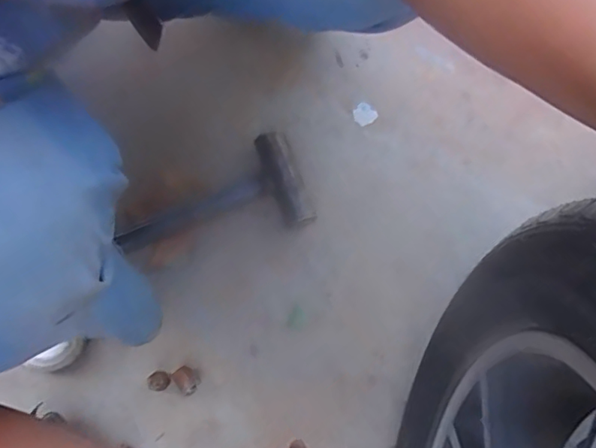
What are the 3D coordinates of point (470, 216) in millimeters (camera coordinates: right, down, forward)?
(211, -9, 649)

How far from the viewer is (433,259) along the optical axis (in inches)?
25.32

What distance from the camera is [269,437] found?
0.571 metres

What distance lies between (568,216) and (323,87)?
1.450 ft

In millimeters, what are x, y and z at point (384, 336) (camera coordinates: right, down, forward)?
(102, 131, 620)

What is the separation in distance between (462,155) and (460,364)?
0.319 metres

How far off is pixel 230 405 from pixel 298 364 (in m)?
0.088

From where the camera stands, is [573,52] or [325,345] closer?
[573,52]

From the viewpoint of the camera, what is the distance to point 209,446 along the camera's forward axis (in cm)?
57.5

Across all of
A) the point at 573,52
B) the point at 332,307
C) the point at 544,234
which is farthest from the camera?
the point at 332,307

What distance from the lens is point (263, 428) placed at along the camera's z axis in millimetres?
575

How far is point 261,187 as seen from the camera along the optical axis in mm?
655

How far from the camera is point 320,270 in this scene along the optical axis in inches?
25.28

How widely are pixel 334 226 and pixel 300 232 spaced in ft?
0.141

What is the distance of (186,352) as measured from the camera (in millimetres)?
604

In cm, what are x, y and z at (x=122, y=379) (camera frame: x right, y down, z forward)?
(-19.7, 17.4, 59.4)

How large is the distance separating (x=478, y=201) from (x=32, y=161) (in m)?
0.537

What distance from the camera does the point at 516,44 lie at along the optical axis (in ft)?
0.856

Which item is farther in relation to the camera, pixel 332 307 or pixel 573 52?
pixel 332 307

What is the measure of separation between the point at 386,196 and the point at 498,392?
1.060 feet

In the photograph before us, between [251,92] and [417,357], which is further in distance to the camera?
[251,92]

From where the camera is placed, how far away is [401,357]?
60.9 centimetres

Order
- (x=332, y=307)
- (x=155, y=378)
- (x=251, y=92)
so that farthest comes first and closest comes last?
(x=251, y=92) → (x=332, y=307) → (x=155, y=378)
